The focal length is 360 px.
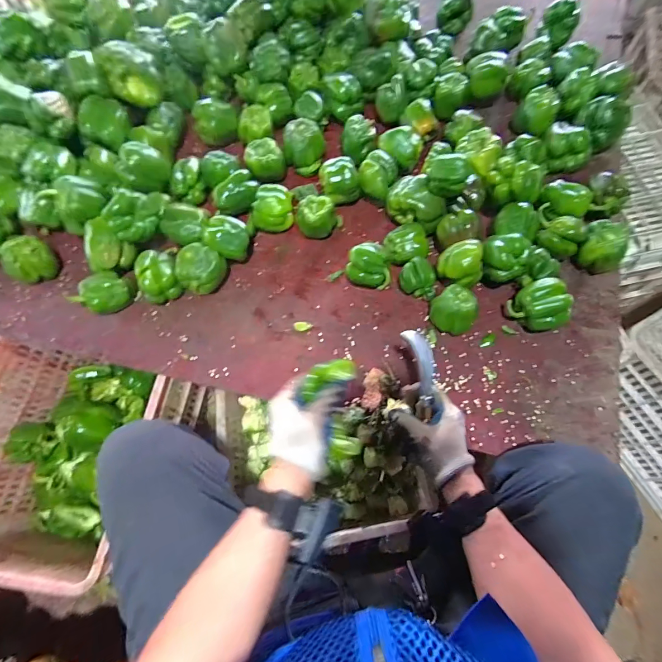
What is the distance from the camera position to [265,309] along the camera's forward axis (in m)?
0.643

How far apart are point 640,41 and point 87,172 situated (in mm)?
1471

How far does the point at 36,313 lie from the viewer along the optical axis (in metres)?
0.669

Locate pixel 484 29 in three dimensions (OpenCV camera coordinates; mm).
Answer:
(327, -633, 762)

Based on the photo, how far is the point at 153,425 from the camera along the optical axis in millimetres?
448

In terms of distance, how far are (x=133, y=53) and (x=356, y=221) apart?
497mm

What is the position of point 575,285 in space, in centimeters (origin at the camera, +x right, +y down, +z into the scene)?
(44.8, -8.1, 62.4)

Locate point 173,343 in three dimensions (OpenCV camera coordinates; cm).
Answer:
(-26.8, 2.4, 63.2)

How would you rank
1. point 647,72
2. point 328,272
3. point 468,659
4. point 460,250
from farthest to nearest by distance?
point 647,72 > point 328,272 > point 460,250 > point 468,659

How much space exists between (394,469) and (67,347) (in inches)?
23.61

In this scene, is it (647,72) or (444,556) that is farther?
(647,72)

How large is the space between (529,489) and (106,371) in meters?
0.892

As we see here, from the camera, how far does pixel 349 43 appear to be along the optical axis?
785mm

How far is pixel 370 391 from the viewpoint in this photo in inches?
22.57

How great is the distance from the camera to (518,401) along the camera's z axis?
1.808 ft

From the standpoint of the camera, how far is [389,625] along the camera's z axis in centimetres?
27.9

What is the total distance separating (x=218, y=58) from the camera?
74.3 centimetres

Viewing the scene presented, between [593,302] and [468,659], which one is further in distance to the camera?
[593,302]

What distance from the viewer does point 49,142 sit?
0.685m

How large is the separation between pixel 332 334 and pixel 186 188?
393mm

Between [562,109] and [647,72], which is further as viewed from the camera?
[647,72]

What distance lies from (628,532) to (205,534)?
19.22 inches

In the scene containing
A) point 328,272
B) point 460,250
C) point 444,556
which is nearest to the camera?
point 444,556
